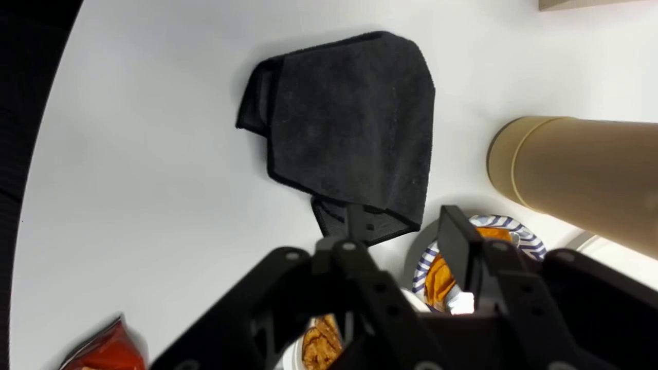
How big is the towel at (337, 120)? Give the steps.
True size ≈ 20.1 cm
Edge pixels: (319, 45), (369, 245)
Size in the image = √((369 - 319)² + (245 - 45)²) = 206 px
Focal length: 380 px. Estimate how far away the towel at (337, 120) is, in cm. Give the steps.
Depth = focal length × true size / size in the image = 380 × 20.1 / 206 = 37.1 cm
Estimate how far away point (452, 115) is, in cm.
38.6
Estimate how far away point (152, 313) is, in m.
0.39
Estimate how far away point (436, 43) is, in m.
0.37
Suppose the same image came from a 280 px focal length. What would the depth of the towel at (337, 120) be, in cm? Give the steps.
Depth = focal length × true size / size in the image = 280 × 20.1 / 206 = 27.3 cm
